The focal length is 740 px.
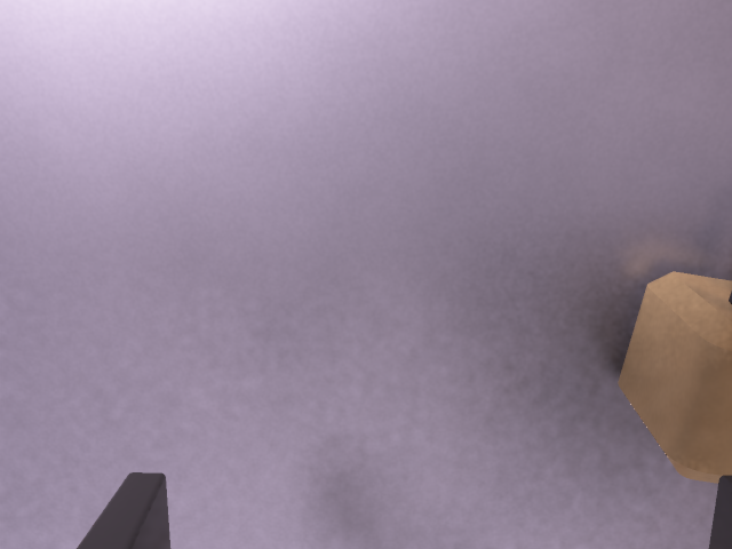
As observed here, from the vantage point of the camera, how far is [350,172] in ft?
0.39

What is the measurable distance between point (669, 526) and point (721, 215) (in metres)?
0.06

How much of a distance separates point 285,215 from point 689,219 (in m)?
0.07

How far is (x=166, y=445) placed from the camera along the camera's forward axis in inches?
5.25

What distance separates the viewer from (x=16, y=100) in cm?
11.5

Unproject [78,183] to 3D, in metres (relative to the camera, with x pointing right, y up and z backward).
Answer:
(-0.046, 0.015, -0.119)

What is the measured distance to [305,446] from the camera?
0.437 feet

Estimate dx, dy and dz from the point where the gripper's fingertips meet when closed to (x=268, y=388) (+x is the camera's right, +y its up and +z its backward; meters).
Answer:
(-0.026, 0.011, -0.042)

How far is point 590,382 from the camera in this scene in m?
0.13

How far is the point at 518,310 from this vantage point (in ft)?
0.41

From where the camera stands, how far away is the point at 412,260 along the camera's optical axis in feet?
0.40

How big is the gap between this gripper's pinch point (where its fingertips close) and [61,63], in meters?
0.09

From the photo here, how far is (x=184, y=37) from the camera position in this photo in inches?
4.40

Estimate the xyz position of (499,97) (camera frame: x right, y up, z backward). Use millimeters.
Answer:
(20, 27, -114)

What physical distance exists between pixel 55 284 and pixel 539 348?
0.08 metres

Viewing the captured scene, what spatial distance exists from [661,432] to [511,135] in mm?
49

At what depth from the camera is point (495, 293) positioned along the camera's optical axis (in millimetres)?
124

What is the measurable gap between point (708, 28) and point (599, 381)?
59mm

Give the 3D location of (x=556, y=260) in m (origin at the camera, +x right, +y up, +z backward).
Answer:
(0.031, 0.002, -0.122)

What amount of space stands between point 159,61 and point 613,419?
3.79 inches
